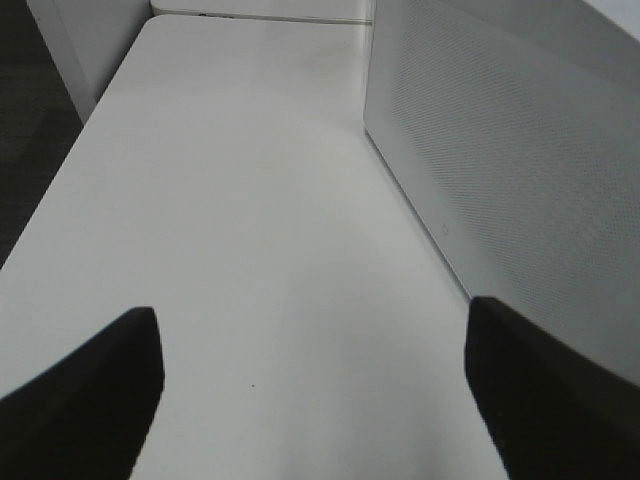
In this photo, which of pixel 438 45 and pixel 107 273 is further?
pixel 107 273

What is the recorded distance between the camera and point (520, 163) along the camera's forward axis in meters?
0.292

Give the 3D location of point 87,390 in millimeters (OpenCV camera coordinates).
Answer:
(-39, 30, 85)

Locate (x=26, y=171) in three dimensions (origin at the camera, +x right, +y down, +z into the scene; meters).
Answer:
(-0.840, -0.134, 1.435)

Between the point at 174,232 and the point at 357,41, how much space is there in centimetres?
38.2

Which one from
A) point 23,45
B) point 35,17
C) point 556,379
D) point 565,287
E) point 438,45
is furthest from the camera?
point 23,45

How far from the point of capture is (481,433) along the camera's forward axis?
1.097 ft

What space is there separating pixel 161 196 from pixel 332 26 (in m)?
0.371

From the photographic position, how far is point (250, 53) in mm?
649

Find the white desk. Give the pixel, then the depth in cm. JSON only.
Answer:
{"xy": [251, 200], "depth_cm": 47.6}

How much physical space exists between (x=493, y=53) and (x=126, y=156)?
376 mm

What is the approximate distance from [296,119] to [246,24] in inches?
8.86

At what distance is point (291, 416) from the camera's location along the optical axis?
1.116 ft

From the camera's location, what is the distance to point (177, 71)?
2.035 ft

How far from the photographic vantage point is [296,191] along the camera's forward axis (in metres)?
0.485

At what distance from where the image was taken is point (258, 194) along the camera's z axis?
1.579 ft

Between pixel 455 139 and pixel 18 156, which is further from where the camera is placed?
pixel 18 156

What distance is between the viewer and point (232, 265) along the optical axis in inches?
16.71
